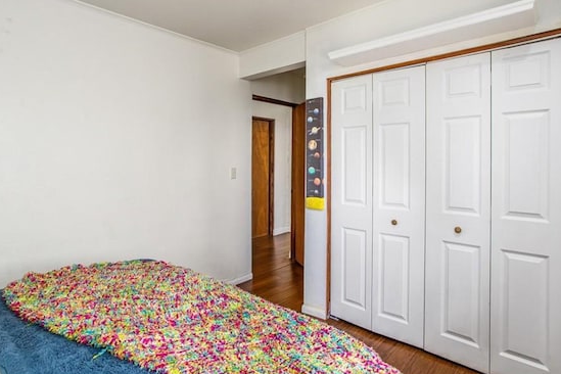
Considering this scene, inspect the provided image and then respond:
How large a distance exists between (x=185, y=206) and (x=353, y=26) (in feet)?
7.10

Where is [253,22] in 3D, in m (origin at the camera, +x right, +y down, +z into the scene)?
(-0.22, -1.38, 2.66)

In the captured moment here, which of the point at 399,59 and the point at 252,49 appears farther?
the point at 252,49

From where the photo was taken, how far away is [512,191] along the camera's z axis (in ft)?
6.02

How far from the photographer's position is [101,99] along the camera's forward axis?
248cm

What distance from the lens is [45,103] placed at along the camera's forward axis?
222cm

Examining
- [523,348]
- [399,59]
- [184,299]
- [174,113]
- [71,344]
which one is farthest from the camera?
[174,113]

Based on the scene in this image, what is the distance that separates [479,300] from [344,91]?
1753 millimetres

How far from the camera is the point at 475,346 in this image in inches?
79.2

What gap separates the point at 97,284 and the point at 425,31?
2.33 metres

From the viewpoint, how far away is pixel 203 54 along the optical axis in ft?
10.3

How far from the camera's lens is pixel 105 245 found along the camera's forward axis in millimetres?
2561

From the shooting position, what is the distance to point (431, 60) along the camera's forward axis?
210cm

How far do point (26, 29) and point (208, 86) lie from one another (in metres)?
1.46

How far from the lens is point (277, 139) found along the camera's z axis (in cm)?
578

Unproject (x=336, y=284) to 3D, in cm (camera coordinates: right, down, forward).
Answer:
(48, 82, 272)

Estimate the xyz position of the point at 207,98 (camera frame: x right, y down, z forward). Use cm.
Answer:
(-73, -89, 322)

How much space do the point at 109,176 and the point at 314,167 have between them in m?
1.65

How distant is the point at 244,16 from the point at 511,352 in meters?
2.95

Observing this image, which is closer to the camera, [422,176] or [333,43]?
[422,176]

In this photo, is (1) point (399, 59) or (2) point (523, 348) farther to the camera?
(1) point (399, 59)

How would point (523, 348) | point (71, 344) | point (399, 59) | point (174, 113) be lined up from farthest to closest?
point (174, 113) > point (399, 59) > point (523, 348) > point (71, 344)

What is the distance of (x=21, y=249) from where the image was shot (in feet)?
7.09
